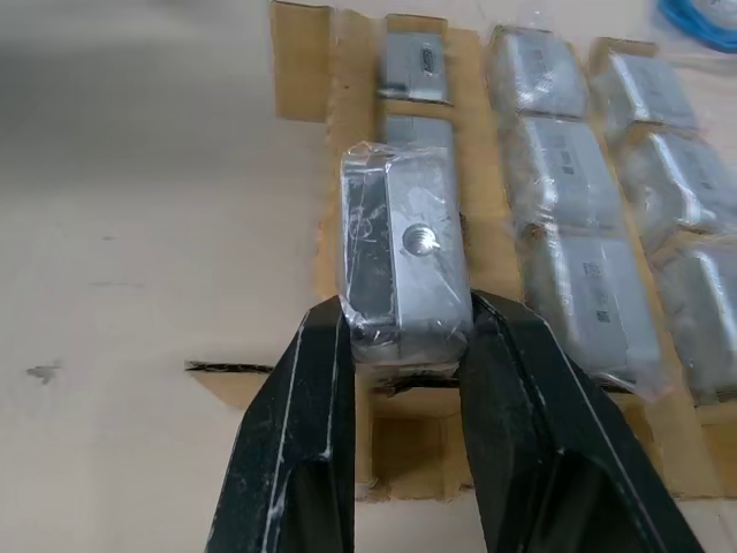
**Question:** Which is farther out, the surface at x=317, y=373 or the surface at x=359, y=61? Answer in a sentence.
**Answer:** I'd go with the surface at x=359, y=61.

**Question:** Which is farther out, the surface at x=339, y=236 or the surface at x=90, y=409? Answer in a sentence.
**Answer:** I'd go with the surface at x=90, y=409.

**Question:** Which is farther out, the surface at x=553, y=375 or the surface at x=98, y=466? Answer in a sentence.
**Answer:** I'd go with the surface at x=98, y=466.

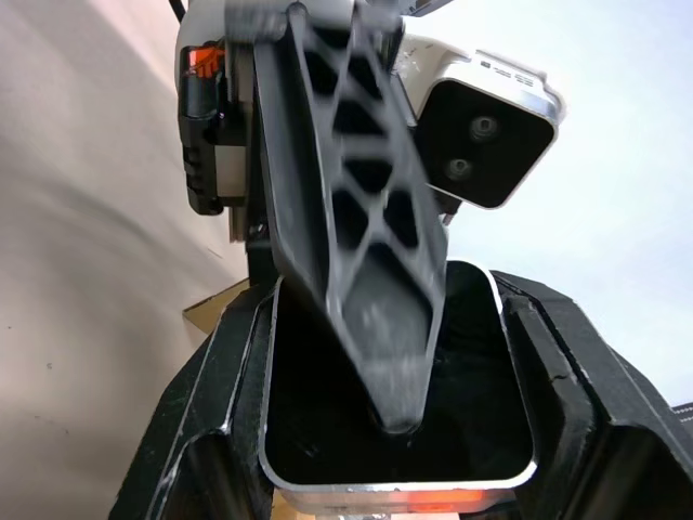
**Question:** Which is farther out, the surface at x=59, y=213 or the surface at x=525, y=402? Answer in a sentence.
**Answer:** I'd go with the surface at x=59, y=213.

